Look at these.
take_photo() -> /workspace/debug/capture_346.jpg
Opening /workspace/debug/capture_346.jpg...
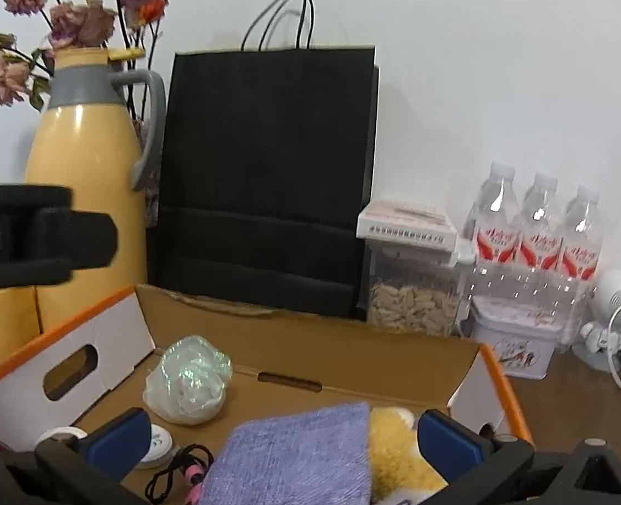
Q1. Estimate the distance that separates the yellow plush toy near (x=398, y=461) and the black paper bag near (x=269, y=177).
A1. roughly 342 mm

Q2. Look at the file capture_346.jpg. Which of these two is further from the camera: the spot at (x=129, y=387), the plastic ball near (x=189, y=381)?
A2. The spot at (x=129, y=387) is the farther one.

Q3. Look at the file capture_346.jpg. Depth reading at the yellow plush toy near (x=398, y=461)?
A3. I'd say 202 mm.

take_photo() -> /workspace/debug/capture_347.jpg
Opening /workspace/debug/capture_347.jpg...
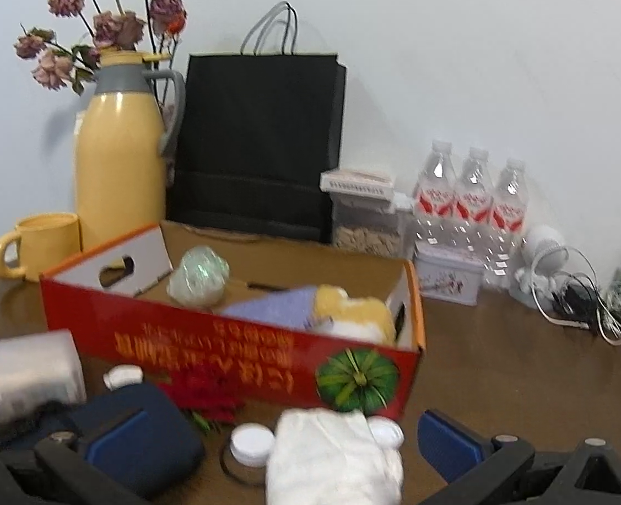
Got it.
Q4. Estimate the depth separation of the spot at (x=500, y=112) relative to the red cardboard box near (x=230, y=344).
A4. 330 mm.

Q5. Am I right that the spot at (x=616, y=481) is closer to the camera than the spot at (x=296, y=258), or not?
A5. yes

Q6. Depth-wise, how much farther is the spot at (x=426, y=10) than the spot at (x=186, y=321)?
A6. I'd say 311 mm.

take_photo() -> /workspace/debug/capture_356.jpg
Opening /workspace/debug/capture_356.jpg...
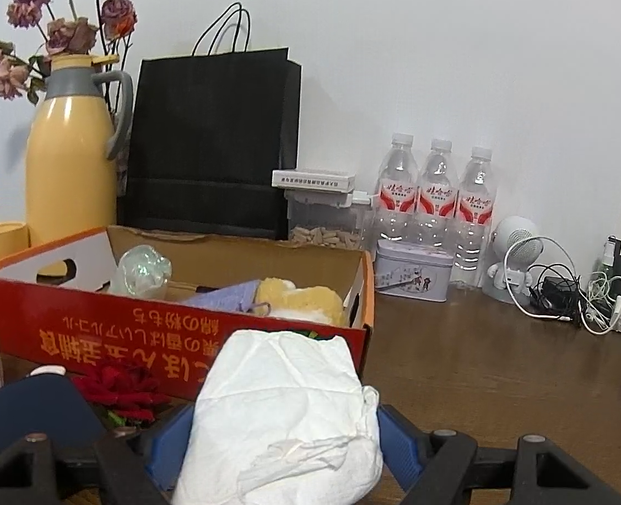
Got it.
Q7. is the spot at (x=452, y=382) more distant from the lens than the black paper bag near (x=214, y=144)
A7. no

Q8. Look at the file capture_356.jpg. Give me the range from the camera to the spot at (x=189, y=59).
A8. It's roughly 572 mm from the lens.

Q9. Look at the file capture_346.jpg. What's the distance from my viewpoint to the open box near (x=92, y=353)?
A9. Approximately 302 mm.

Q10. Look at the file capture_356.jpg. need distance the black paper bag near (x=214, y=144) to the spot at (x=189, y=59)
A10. About 150 mm apart.

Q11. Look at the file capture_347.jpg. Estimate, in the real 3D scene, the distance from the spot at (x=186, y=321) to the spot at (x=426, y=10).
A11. Roughly 638 mm in a straight line.

